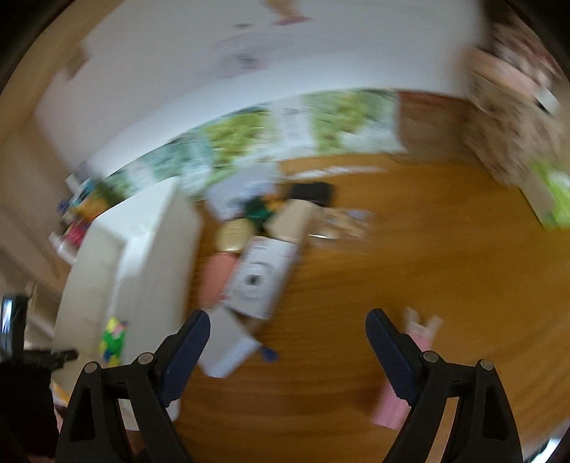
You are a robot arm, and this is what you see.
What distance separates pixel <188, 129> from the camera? 33.7 centimetres
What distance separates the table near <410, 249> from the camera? 21.9 centimetres
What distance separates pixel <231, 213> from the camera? 28.4 centimetres
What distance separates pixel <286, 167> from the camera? 35.6 centimetres
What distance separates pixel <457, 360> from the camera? 14.3 centimetres
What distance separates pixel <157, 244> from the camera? 20.7 centimetres
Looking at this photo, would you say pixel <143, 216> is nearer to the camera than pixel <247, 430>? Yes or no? no
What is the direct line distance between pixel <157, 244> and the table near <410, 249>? 27.7 centimetres
